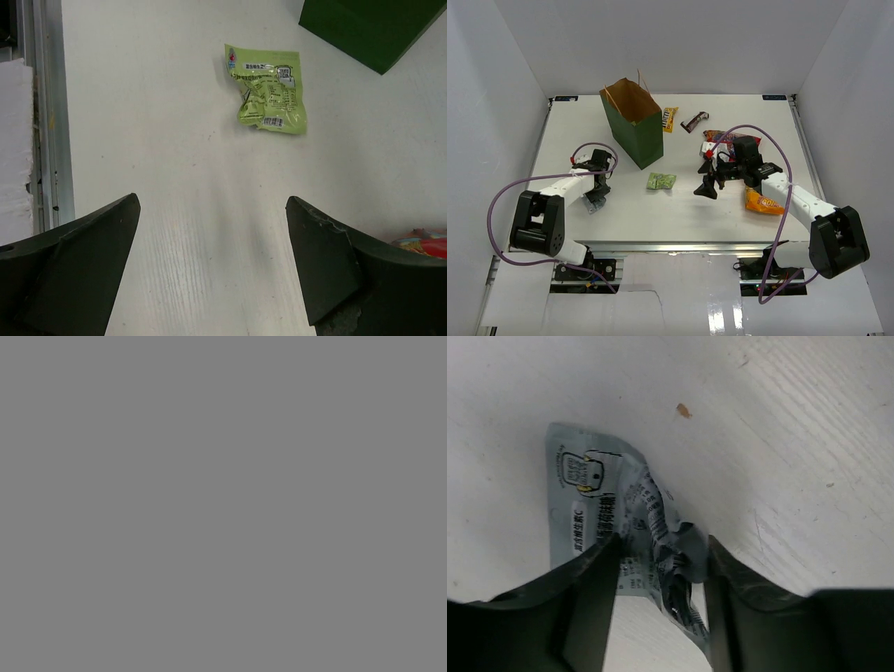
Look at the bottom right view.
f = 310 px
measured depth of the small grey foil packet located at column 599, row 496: 0.14 metres.
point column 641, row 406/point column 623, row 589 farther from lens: Point column 623, row 589.
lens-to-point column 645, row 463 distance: 0.14 metres.
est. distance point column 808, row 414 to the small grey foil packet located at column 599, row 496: 0.10 metres.
